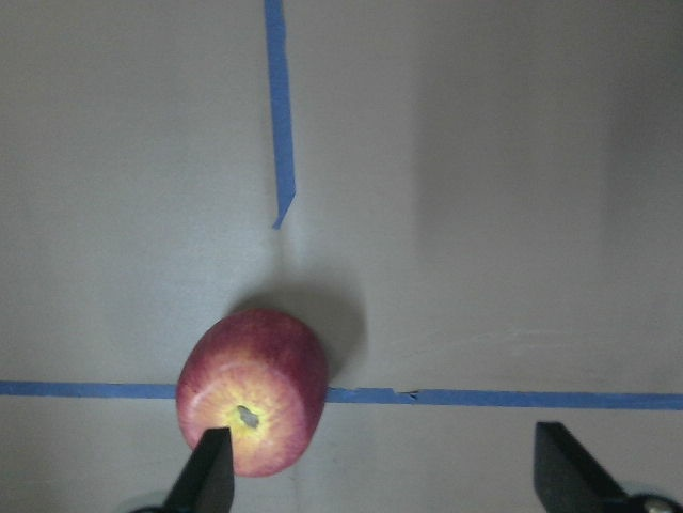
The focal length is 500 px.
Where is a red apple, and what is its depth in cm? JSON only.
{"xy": [254, 373], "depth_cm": 22.6}
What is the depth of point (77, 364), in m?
0.300
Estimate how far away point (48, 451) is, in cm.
32.0
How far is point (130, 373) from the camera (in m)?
0.297
